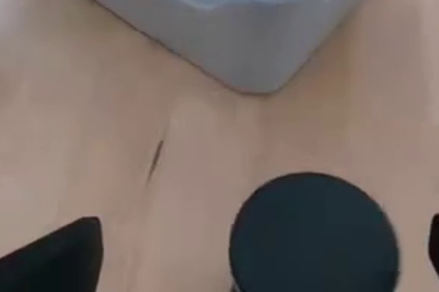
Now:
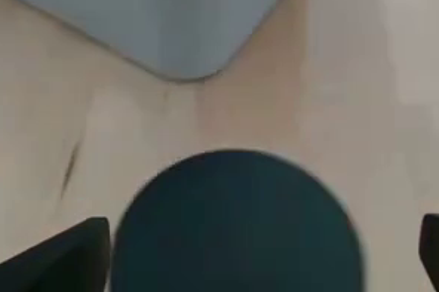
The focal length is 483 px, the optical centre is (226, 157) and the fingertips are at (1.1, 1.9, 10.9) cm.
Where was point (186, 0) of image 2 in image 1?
[263, 36]
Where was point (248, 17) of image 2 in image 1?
[309, 45]
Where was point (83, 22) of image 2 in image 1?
[169, 40]
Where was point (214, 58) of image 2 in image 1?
[278, 78]
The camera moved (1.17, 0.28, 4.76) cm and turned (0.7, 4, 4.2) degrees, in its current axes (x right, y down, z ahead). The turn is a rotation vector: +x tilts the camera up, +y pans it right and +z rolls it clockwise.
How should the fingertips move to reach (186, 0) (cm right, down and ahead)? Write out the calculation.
In image 1: (263, 36)
Lens distortion: small
Corrected for the turn = (263, 36) rotated by (-0.7, -4, -4.2) degrees = (220, 41)
Shift in y = 41 − 0 = 41 px
Pixels from centre = 41 − 157 = -116 px
Depth = (focal length × move down − pixels from centre × move ahead) ÷ shift = (483 × 0.28 − (-116) × 4.76) ÷ 41 = (135.24 − (-552.16)) ÷ 41 = 687.4 ÷ 41 = 16.8 cm
Right of the camera = (x − centre x) × depth ÷ focal length = (186 − 226) × 16.8 ÷ 483 = -1.4 cm
Down from the camera = (y − centre y) × depth ÷ focal length = (0 − 157) × 16.8 ÷ 483 = -5.5 cm
From the fingertips = (right, down, depth) − fingertips = (-1.4, -5.5, 16.8) − (1.1, 1.9, 10.9) = (-2.5, -7.4, 5.9) cm
Between the fingers? no
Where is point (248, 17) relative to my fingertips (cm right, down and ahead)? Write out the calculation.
In image 1: (309, 45)
Lens distortion: small
Corrected for the turn = (309, 45) rotated by (-0.7, -4, -4.2) degrees = (266, 48)
Shift in y = 48 − 17 = 31 px
Pixels from centre = 48 − 157 = -109 px
Depth = (focal length × move down − pixels from centre × move ahead) ÷ shift = (483 × 0.28 − (-109) × 4.76) ÷ 31 = (135.24 − (-518.84)) ÷ 31 = 654.08 ÷ 31 = 21.1 cm
Right of the camera = (x − centre x) × depth ÷ focal length = (248 − 226) × 21.1 ÷ 483 = 1.0 cm
Down from the camera = (y − centre y) × depth ÷ focal length = (17 − 157) × 21.1 ÷ 483 = -6.1 cm
From the fingertips = (right, down, depth) − fingertips = (1.0, -6.1, 21.1) − (1.1, 1.9, 10.9) = (-0.1, -8.0, 10.2) cm
Between the fingers? no
